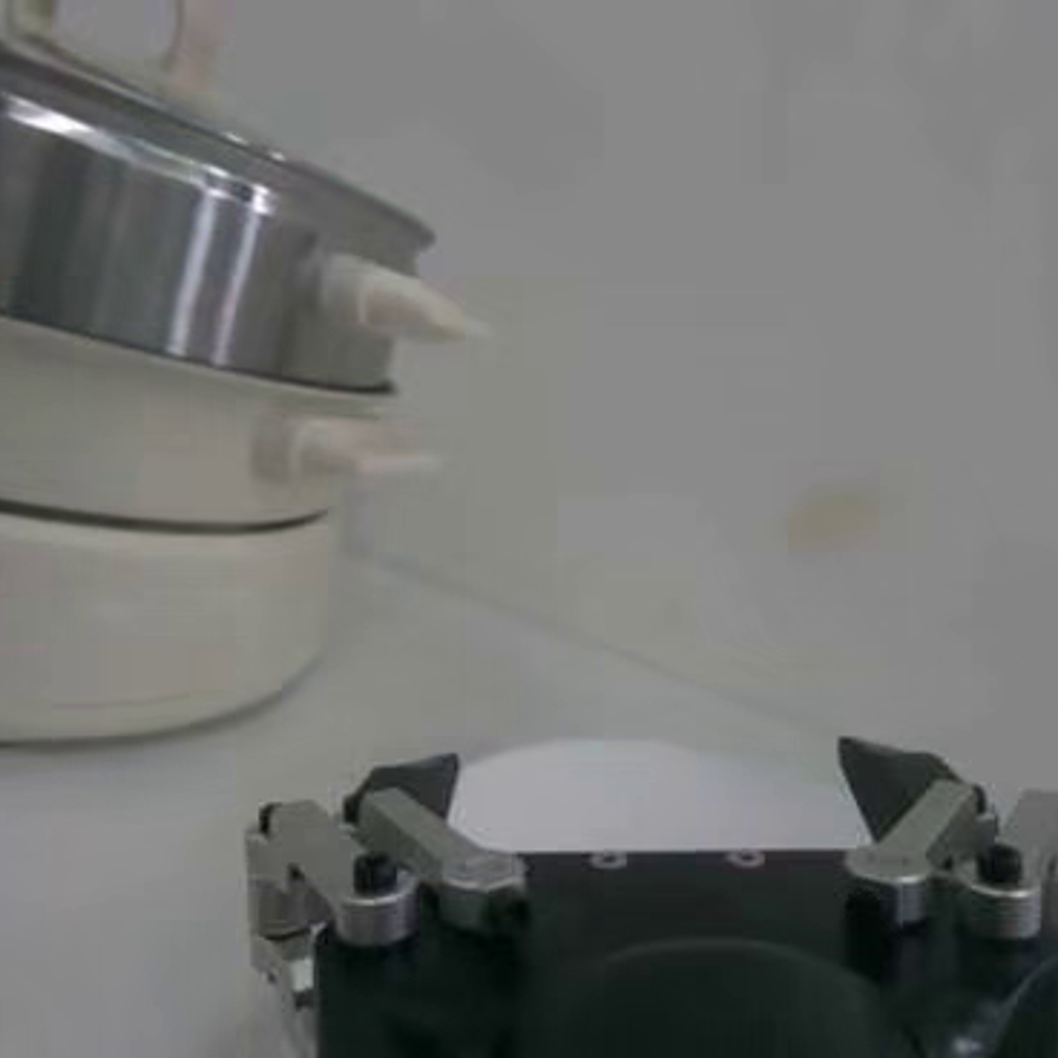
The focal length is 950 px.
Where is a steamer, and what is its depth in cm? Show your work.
Pixel: (1, 579)
Endpoints: (76, 58), (76, 740)
Apparent span = 740 - 58 = 682 px
True span ≈ 22.2 cm
Distance from the camera = focal length × true span / apparent span = 950 × 22.2 / 682 = 30.9 cm
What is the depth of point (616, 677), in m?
0.623
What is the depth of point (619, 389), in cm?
64.8
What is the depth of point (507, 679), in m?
0.557
